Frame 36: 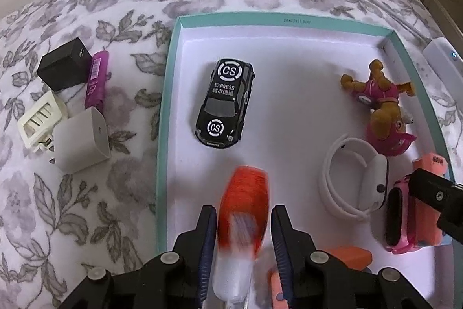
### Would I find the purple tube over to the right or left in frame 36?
left

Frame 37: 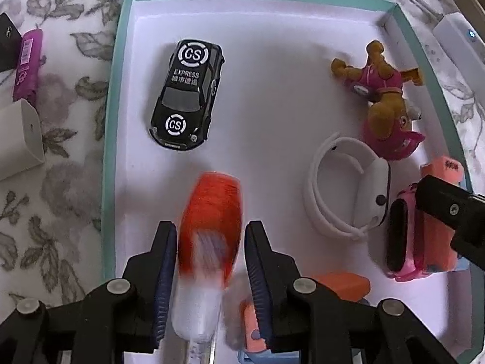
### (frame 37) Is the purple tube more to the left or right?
left

